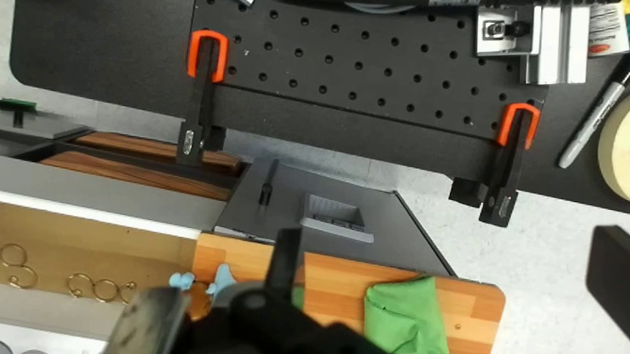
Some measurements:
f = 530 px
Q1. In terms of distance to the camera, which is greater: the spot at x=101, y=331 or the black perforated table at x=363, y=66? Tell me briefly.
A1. That's the spot at x=101, y=331.

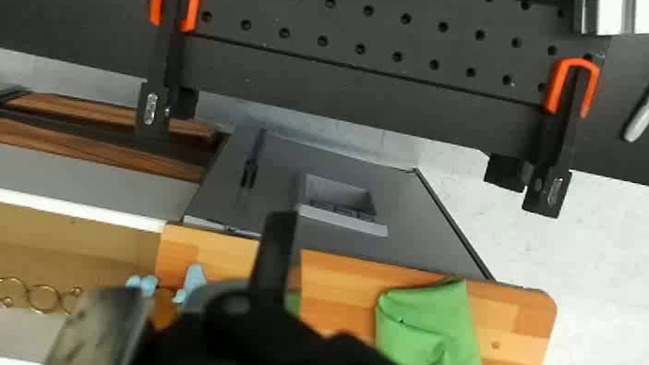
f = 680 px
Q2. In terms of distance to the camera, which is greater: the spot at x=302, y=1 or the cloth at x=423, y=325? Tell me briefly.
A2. That's the cloth at x=423, y=325.

